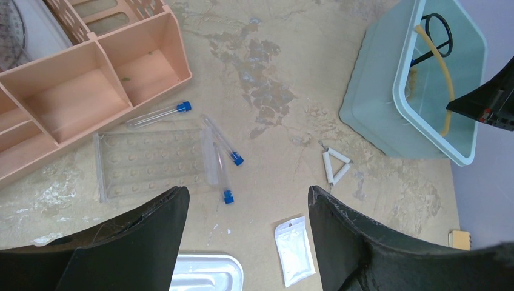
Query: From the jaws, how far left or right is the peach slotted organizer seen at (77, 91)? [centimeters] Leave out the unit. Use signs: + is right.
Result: -19
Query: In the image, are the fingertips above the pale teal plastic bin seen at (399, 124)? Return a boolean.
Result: false
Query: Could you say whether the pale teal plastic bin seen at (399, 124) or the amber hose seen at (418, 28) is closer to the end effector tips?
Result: pale teal plastic bin
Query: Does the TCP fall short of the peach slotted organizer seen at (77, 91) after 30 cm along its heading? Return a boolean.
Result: false
